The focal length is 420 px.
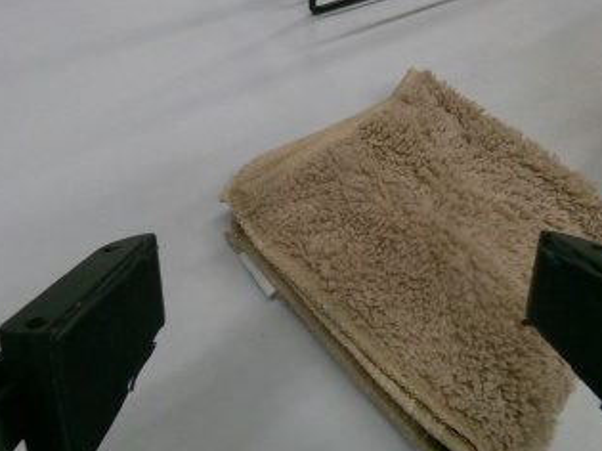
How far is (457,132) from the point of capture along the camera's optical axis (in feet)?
0.586

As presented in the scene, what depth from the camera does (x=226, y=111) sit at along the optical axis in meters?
0.195

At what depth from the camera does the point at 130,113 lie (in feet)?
0.618

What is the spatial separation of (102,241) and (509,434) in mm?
152

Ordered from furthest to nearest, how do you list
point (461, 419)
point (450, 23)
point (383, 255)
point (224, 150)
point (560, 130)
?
point (450, 23), point (560, 130), point (224, 150), point (383, 255), point (461, 419)

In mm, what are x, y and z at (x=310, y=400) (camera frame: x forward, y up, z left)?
(131, -55, -3)

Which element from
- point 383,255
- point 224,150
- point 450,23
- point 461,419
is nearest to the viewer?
point 461,419

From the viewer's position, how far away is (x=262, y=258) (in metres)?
0.154

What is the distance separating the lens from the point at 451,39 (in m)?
0.246

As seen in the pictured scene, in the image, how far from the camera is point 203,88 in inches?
7.95

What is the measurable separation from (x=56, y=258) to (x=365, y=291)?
0.111 metres

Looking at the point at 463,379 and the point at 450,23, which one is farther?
the point at 450,23

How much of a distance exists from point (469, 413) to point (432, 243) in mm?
56

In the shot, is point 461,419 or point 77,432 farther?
point 461,419

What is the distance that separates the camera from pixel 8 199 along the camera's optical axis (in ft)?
0.519

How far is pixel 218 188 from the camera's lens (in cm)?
17.1

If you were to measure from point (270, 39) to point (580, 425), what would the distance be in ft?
0.726

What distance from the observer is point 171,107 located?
0.193 metres

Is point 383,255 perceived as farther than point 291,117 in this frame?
No

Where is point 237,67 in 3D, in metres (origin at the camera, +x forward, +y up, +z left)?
(0.212, 0.081, 0.032)

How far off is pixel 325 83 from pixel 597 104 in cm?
15.1

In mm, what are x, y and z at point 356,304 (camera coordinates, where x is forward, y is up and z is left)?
(141, -27, -19)

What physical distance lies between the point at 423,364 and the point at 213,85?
15.8 centimetres
